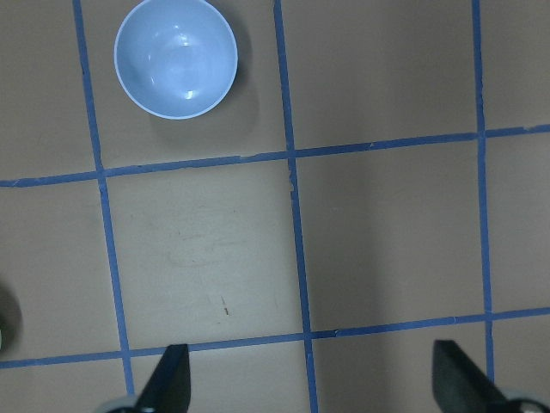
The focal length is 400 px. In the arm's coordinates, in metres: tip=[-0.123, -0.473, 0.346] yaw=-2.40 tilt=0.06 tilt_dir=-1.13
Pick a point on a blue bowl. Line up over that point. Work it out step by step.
Blue bowl: pixel (174, 45)
Spot straight below the gripper: (284, 237)
Error right in the picture ≈ -0.127 m
Error up in the picture ≈ 0.237 m
Picture right, in the arm's axes = (cos(yaw), sin(yaw)) = (cos(-2.40), sin(-2.40)) = (-0.737, -0.675)
Picture up, in the arm's axes = (-sin(yaw), cos(yaw)) = (0.675, -0.737)
Move = error right · picture right + error up · picture up = -0.127 · (-0.737, -0.675) + 0.237 · (0.675, -0.737) = (0.254, -0.089) m
New position = tip + move = (-0.123, -0.473) + (0.254, -0.089) = (0.131, -0.562) m
Length of the move = √(0.254² + (-0.089)²) = 0.269 m
Lined up to begin with (within 0.02 m)? 0.269 ≥ 0.02, so no
